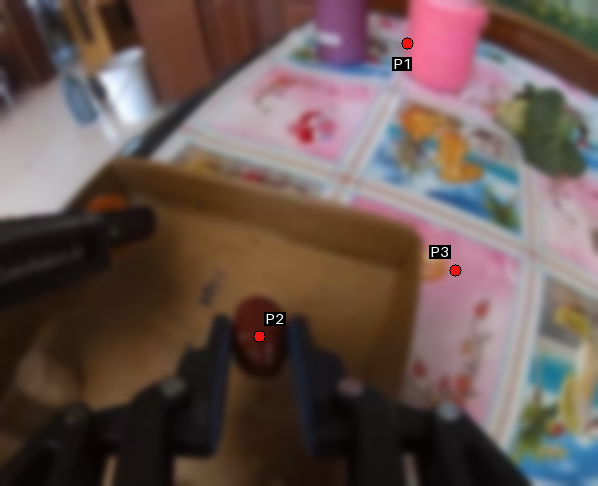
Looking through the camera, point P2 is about 11 cm away.
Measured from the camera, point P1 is 29 cm away.
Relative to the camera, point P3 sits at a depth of 18 cm.
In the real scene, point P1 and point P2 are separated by 33 cm, point to point.
